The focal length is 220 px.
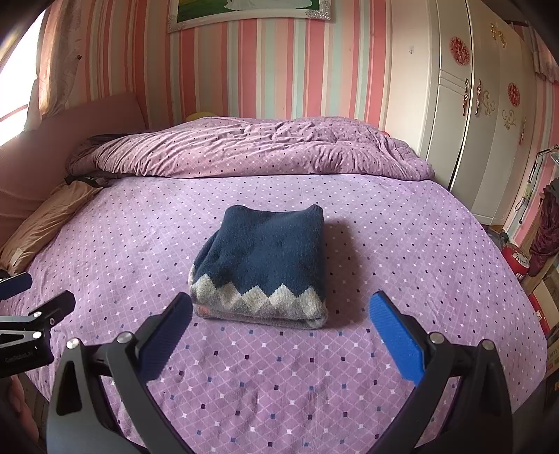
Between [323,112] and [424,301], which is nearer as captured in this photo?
[424,301]

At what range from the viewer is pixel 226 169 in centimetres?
85.4

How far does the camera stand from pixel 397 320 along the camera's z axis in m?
0.081

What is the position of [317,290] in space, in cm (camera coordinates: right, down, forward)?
(6.2, 10.0, 34.6)

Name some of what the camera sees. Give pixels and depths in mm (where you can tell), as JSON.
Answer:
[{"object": "pink headboard", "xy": [70, 133]}, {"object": "bunched purple duvet", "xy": [252, 150], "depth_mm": 866}]

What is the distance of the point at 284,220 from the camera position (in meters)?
0.499

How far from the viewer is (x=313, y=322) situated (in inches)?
13.14

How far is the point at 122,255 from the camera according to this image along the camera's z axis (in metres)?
0.480

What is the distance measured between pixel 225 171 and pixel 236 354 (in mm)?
727

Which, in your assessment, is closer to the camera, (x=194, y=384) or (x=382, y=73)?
(x=194, y=384)

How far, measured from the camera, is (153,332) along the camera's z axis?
7.0 cm

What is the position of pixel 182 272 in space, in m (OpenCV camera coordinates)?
(-0.224, 0.099, 0.456)

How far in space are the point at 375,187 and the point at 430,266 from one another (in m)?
0.436

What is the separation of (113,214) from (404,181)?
1.264 meters

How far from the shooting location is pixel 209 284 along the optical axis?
33.1 centimetres

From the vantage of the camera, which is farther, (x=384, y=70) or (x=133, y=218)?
(x=384, y=70)

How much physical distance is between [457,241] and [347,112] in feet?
4.699

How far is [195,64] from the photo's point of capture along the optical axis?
1.296m
